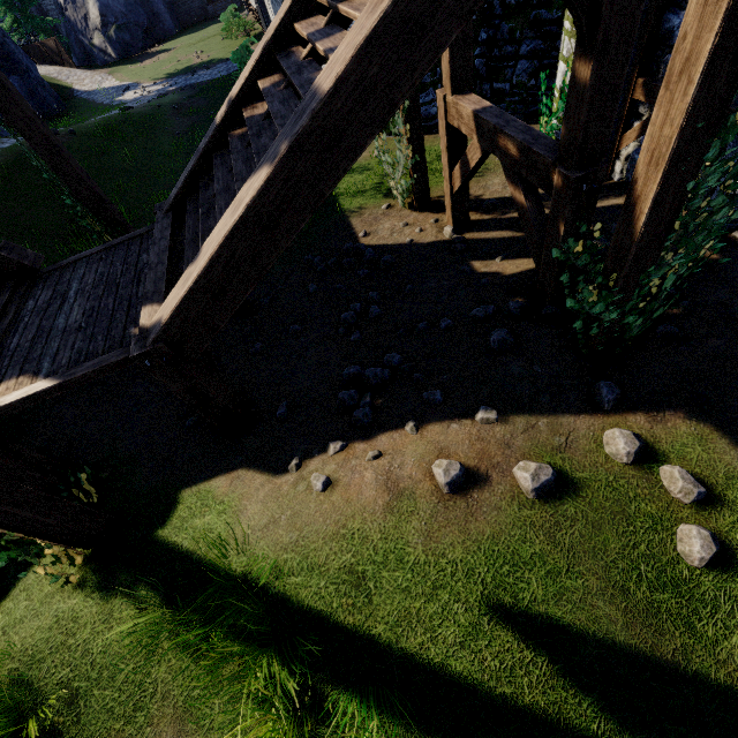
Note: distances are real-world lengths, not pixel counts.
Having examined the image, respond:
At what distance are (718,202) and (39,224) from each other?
1442cm

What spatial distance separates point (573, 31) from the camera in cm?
713

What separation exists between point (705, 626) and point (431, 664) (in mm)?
2100

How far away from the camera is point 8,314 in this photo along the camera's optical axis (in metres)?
5.32

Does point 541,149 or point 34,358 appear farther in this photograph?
point 34,358

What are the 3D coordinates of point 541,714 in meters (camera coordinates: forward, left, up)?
(2.54, -1.19, -2.37)

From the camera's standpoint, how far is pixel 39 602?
148 inches

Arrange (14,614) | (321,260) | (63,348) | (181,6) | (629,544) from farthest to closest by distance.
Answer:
1. (181,6)
2. (321,260)
3. (63,348)
4. (14,614)
5. (629,544)

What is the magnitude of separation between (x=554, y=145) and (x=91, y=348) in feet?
19.4

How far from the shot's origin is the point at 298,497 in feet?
12.4

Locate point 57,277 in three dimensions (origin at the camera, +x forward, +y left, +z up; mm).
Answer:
(5727, 4841, 1423)

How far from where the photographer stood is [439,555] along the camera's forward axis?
3131 millimetres

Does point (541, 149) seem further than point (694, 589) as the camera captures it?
Yes

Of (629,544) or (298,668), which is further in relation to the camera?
(629,544)

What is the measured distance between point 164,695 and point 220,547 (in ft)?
3.84

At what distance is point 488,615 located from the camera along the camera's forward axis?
2.86 m

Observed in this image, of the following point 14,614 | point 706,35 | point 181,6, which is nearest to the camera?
point 706,35

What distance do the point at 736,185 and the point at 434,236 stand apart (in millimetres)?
5445

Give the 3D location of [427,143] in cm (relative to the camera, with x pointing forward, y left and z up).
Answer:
(1062, -168, 649)

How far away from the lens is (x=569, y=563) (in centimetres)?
303

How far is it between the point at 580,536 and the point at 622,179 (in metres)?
7.17

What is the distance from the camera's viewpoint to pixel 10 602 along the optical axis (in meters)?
3.87

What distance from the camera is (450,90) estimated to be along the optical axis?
570 cm
